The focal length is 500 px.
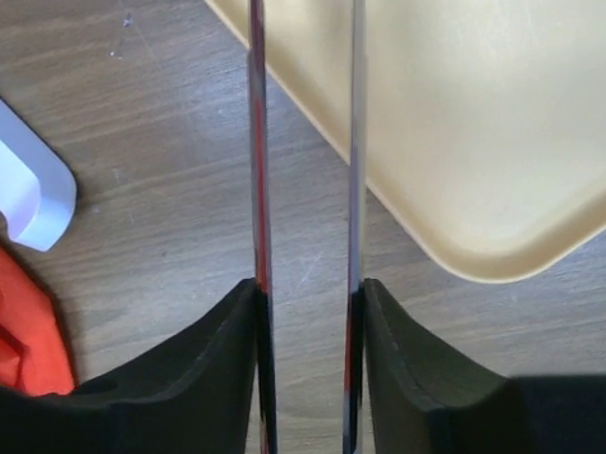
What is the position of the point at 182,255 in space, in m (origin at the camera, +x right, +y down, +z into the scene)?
(-0.057, 0.013, 0.242)

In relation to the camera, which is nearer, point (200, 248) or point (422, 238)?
point (422, 238)

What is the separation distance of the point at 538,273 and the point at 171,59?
0.182m

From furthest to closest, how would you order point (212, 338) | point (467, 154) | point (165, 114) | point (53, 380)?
1. point (53, 380)
2. point (165, 114)
3. point (467, 154)
4. point (212, 338)

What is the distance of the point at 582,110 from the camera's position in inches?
7.35

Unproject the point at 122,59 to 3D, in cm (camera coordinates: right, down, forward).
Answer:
(-7.7, -7.1, 21.7)

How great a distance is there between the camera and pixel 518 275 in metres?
0.203

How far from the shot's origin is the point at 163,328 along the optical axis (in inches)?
10.16

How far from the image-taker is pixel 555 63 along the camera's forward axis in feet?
0.602

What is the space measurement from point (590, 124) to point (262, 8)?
13.6 centimetres

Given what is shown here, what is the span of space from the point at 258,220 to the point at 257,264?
2.0cm

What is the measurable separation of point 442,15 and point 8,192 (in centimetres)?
19.6

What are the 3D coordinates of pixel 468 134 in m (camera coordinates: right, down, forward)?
(0.067, -0.037, 0.199)

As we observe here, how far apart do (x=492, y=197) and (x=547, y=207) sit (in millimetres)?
23

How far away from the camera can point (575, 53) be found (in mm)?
181

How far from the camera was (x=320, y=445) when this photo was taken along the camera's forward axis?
264mm

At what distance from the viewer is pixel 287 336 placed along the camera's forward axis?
246 mm

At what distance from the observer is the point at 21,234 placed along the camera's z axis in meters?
0.218

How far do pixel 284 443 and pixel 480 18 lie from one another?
0.736 ft

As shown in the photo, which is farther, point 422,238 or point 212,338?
point 422,238

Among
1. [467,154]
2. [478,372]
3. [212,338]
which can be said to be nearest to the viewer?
[478,372]

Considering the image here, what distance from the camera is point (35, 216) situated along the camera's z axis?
215 mm

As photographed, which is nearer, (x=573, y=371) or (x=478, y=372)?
(x=478, y=372)
